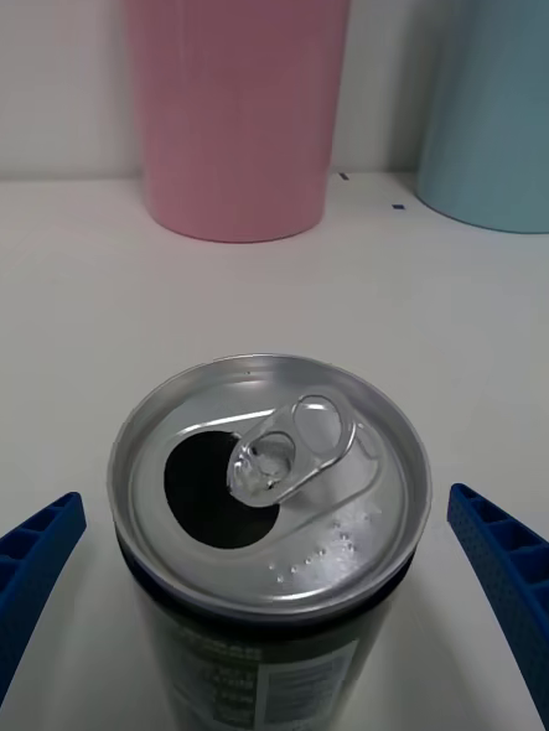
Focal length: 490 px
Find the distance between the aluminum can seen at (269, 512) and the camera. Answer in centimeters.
7.8 centimeters
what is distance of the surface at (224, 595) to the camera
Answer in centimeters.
6.8 centimeters
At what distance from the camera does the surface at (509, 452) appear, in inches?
8.3 inches
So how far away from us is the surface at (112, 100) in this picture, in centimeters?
42.8 centimeters
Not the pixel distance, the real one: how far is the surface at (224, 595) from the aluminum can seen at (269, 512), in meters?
0.015 meters
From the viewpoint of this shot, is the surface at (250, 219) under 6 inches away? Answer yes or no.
no
